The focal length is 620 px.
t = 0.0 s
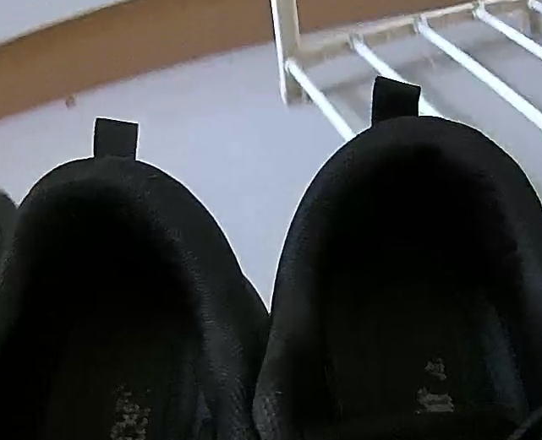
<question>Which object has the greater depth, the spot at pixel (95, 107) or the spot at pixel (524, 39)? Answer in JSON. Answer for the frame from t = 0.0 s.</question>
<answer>{"result": "spot at pixel (95, 107)"}</answer>
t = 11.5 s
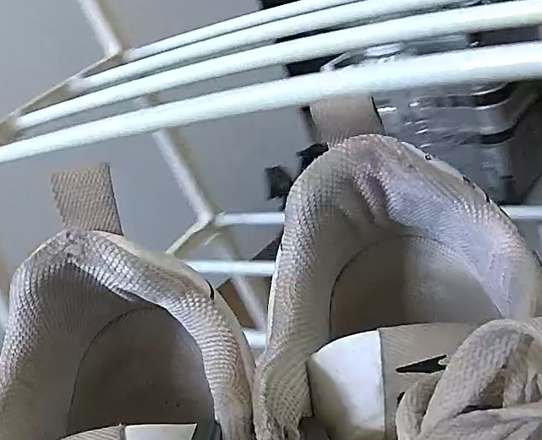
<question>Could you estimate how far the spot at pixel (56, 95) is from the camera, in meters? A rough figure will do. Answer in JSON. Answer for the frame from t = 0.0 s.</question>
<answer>{"result_m": 0.68}</answer>
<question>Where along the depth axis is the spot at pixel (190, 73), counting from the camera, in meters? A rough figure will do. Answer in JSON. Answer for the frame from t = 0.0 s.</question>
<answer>{"result_m": 0.65}</answer>
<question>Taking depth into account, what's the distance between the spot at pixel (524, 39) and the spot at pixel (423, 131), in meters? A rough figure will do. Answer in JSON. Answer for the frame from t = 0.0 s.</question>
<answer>{"result_m": 0.40}</answer>
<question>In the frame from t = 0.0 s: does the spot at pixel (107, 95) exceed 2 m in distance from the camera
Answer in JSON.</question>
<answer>{"result": false}</answer>
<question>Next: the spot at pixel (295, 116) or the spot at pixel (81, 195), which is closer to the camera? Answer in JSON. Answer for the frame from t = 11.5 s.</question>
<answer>{"result": "spot at pixel (81, 195)"}</answer>
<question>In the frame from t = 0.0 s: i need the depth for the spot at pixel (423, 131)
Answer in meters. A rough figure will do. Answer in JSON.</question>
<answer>{"result_m": 0.17}</answer>
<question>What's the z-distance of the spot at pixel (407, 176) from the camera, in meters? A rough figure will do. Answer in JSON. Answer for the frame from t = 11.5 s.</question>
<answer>{"result_m": 0.17}</answer>
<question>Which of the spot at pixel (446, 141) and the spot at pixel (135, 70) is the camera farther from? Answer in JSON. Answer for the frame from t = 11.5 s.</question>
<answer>{"result": "spot at pixel (446, 141)"}</answer>
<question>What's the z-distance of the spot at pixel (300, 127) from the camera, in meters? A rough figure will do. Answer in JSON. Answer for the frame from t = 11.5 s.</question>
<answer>{"result_m": 0.74}</answer>
